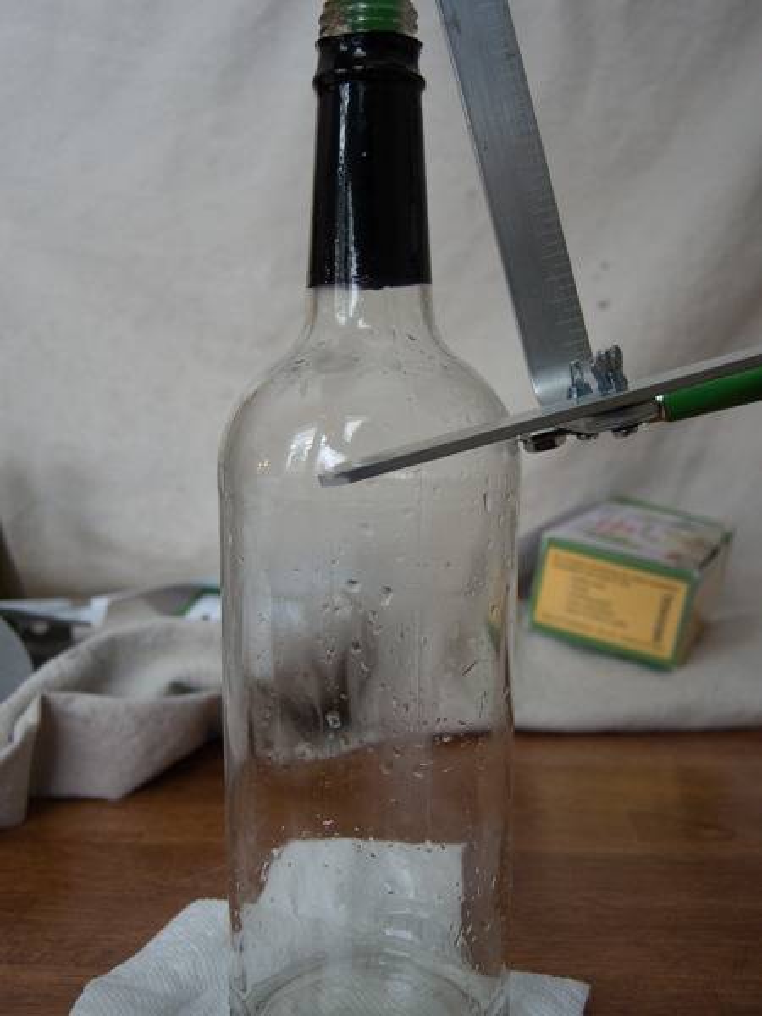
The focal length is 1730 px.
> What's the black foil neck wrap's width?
27 millimeters
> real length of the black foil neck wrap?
64 millimeters
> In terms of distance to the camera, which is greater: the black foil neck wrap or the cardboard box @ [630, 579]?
the cardboard box
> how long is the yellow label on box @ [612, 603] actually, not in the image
59 millimeters
